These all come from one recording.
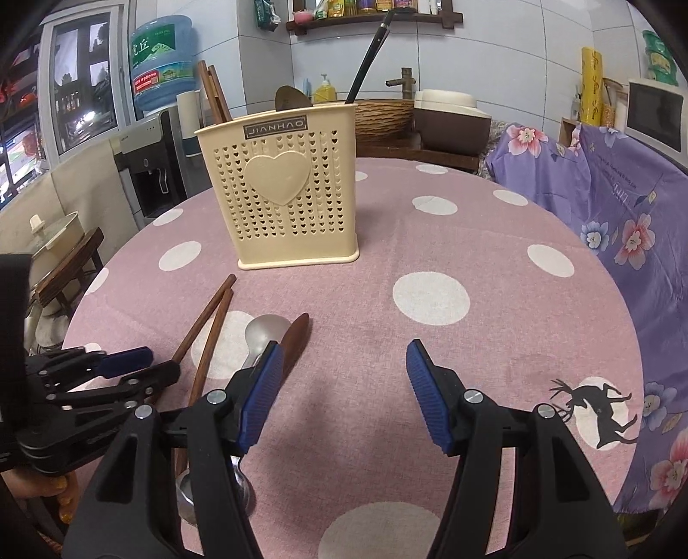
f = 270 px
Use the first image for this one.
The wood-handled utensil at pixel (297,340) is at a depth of 188mm.
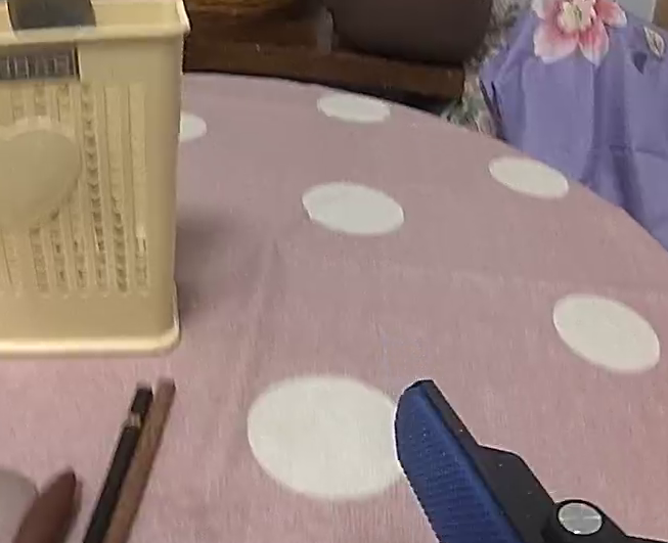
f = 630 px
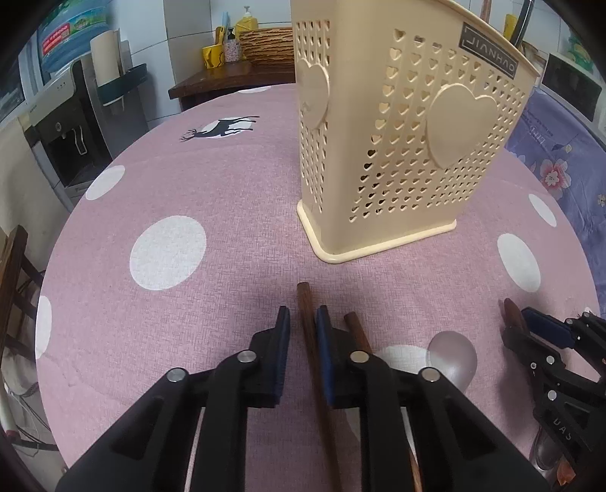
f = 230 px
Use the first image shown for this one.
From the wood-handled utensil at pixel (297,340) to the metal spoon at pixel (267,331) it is 29mm.
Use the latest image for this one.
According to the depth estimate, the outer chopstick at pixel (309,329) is 124mm from the camera.
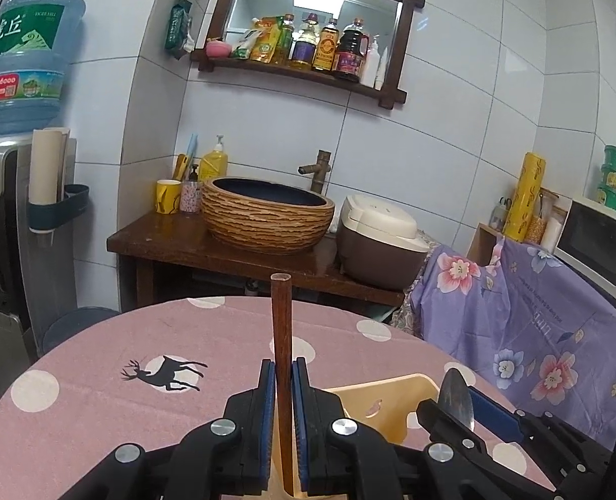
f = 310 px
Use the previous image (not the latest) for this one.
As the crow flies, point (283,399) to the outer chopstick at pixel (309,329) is 42mm.
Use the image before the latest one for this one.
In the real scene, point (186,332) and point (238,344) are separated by 34mm, point to point.
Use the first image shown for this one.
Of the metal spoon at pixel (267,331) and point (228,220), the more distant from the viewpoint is point (228,220).
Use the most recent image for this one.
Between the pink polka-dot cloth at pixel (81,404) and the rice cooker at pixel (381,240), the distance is 646mm.
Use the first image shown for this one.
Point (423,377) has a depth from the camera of 96mm.
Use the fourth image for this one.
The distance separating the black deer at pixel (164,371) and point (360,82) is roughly 1010mm.
